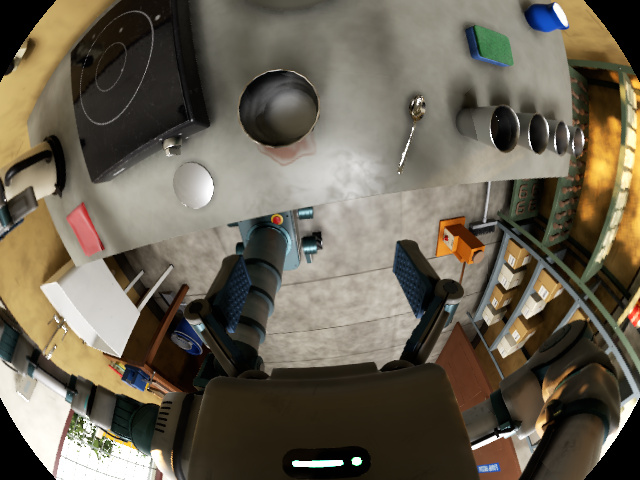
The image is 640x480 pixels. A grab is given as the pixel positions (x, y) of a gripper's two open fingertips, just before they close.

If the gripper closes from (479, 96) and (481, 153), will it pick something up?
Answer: Yes

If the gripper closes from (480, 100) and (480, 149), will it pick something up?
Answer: Yes

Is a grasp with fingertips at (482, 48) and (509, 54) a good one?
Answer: No

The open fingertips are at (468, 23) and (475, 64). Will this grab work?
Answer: Yes

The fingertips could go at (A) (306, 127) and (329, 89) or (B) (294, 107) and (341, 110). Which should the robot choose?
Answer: B

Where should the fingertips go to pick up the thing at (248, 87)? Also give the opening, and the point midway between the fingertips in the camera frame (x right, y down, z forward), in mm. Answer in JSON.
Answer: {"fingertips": [[246, 138], [324, 128]], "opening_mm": 90, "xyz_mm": [-40, -121, 218]}

